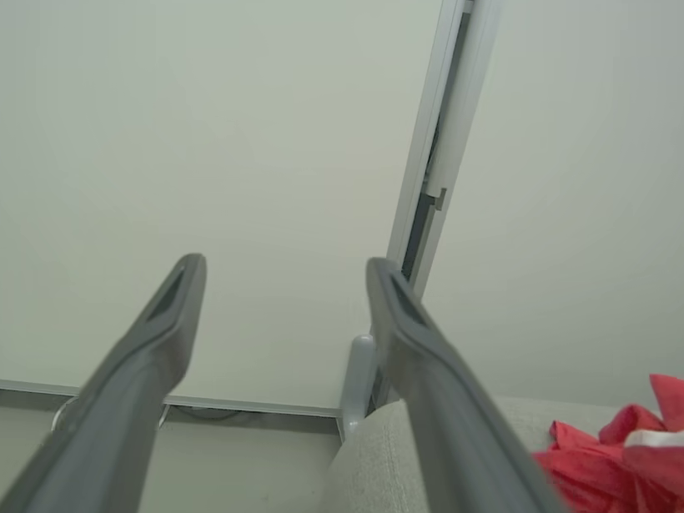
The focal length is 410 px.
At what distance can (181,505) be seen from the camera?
60.3 cm

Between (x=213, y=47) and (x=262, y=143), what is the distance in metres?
0.139

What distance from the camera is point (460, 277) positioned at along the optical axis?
27.16 inches

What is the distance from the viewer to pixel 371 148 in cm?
58.8

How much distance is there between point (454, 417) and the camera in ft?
0.224

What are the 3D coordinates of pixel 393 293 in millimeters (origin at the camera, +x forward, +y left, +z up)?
(95, -11, -8)

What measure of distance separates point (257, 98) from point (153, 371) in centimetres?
52.7

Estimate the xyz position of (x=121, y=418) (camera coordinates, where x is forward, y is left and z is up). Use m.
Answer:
(0.062, 0.036, -0.026)

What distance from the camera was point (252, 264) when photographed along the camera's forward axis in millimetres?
628

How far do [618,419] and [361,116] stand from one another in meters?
0.437

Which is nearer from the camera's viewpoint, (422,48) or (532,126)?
(422,48)

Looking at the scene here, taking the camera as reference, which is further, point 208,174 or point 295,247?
point 295,247

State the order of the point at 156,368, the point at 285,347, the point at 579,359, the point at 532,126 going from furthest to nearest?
1. the point at 579,359
2. the point at 285,347
3. the point at 532,126
4. the point at 156,368

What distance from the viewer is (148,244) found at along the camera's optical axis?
1.939ft

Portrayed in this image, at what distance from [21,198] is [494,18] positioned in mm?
704

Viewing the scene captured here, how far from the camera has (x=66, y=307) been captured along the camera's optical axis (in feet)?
1.998

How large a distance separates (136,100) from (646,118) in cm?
72.4

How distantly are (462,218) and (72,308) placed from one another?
25.11 inches

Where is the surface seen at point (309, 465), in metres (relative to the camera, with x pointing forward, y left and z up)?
(0.731, 0.059, -0.373)

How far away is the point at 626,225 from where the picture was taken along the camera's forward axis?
2.262 ft

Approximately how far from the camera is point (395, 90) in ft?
1.843

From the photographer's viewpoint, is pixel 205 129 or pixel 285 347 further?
pixel 285 347

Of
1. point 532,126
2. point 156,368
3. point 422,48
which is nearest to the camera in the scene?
point 156,368
